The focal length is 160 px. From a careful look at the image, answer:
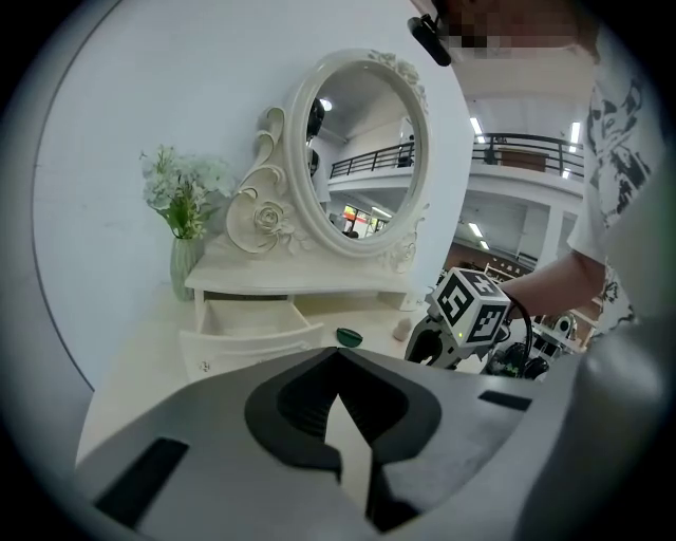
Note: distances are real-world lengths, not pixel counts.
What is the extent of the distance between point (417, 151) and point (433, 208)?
0.873 feet

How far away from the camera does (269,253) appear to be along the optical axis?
339 millimetres

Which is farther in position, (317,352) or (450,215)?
(450,215)

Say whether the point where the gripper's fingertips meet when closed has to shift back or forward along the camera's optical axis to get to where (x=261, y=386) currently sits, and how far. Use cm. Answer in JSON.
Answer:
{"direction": "back", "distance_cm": 5.3}

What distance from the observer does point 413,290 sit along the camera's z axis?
527 millimetres

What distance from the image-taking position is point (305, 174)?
0.304 metres

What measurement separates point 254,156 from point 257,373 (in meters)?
0.398

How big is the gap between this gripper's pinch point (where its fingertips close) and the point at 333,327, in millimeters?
247

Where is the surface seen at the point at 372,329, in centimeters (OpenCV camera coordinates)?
(8.6, 14.6, 38.0)

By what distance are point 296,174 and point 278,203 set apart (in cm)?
7.0

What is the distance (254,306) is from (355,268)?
0.322 meters

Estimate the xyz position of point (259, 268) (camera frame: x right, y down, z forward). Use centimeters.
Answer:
(-15.6, -0.4, 29.8)

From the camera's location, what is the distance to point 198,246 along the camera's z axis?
9.76 inches

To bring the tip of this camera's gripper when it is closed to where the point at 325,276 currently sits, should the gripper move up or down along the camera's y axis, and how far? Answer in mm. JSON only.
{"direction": "up", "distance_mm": 40}

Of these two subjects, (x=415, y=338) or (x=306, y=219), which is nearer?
(x=415, y=338)

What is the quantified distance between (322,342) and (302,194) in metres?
0.305

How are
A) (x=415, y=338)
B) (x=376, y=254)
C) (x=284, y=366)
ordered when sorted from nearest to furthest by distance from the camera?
(x=284, y=366)
(x=415, y=338)
(x=376, y=254)

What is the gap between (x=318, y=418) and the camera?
76mm

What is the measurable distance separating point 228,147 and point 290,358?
0.409m

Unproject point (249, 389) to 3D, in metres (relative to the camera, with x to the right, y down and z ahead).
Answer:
(-0.037, 0.051, 0.054)

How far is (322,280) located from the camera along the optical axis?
0.344 meters

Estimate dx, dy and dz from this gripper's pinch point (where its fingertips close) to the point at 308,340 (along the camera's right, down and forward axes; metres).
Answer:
(-0.046, 0.038, 0.087)

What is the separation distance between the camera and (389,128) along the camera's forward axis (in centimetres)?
348.3

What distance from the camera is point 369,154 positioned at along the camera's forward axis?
13.703 feet

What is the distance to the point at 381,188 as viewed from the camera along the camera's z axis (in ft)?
12.274

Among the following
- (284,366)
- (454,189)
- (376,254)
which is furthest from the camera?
(454,189)

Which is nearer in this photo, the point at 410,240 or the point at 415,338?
the point at 415,338
